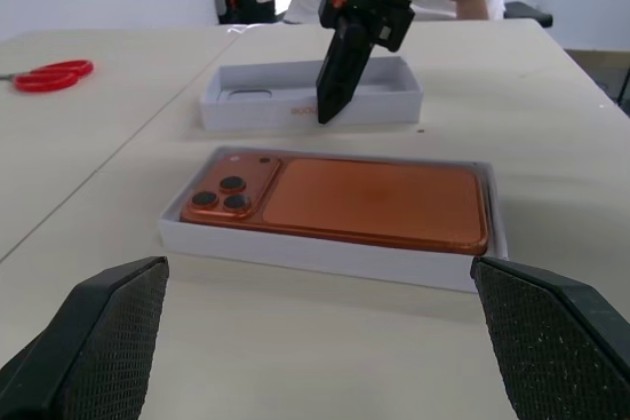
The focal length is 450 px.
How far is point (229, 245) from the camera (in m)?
0.242
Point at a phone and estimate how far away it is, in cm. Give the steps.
Location: (387, 204)
Opposite edges: (197, 185), (486, 212)
Size in the image = √((486 - 197)² + (212 - 185)²) = 290 px
True size ≈ 15.6 cm
Depth = focal length × true size / size in the image = 450 × 15.6 / 290 = 24.2 cm
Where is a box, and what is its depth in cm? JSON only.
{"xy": [445, 270], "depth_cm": 21.3}
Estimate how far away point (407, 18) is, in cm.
30.6
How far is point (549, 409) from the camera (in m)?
0.074
